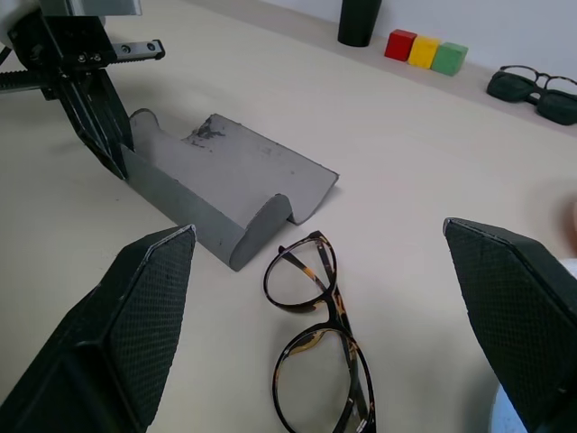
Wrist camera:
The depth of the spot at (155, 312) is 73 millimetres.
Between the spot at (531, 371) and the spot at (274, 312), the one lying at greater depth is the spot at (274, 312).
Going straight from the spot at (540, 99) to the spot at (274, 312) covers 527 millimetres.
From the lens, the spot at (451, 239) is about 98 millimetres away.
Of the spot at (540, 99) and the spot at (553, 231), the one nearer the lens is the spot at (553, 231).
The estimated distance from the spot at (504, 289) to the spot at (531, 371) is 16 millimetres.
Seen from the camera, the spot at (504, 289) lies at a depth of 75 millimetres.
